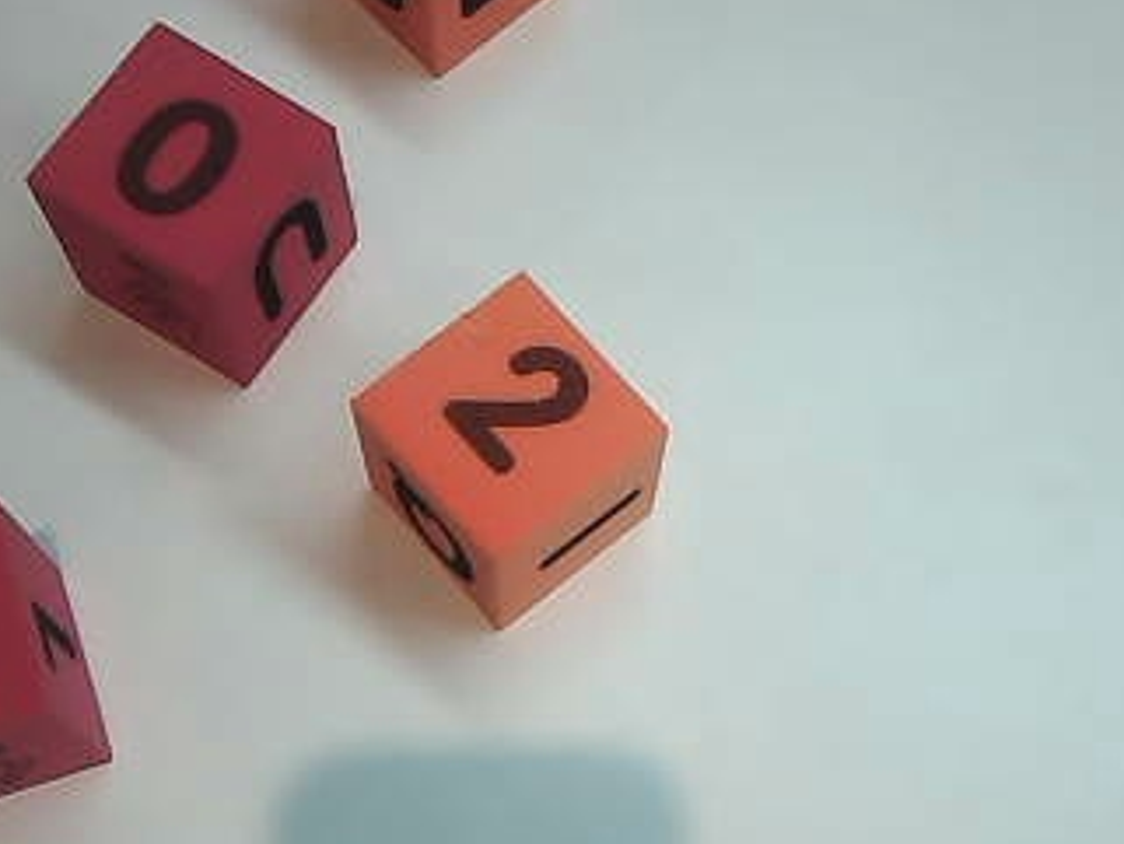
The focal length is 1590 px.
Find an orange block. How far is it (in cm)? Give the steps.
Location: (512, 450)
Endpoints: (431, 345), (597, 553)
Apparent span = √((597 − 431)² + (553 − 345)²) = 266 px
Real span ≈ 6.3 cm
Depth = focal length × real span / apparent span = 1590 × 6.3 / 266 = 37.7 cm
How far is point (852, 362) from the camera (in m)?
0.41
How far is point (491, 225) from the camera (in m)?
0.42
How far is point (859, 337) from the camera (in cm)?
41.6
